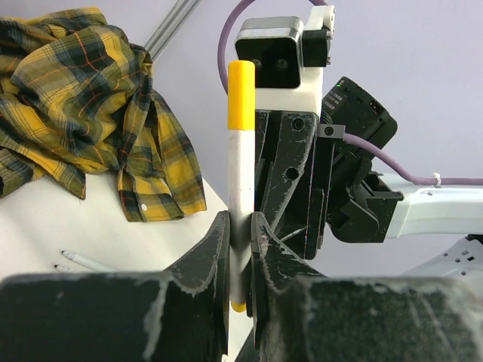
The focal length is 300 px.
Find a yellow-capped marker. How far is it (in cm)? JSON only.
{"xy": [240, 69], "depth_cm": 12.9}
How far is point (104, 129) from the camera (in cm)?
46.1
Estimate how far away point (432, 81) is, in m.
0.63
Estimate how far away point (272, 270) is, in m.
0.08
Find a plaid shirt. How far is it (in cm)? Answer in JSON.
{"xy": [83, 111], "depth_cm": 42.5}
